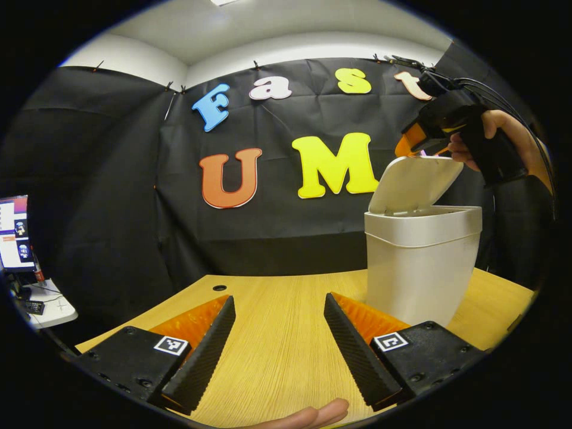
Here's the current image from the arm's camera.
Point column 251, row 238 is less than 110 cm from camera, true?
Yes
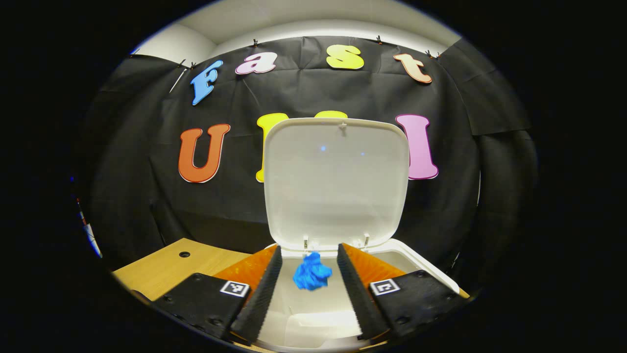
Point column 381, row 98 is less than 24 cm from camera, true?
No
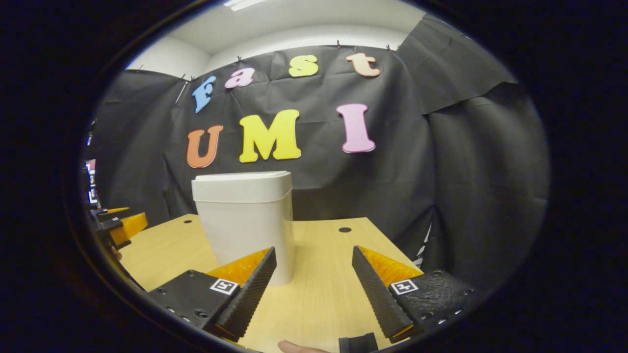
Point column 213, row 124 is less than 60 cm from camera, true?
No
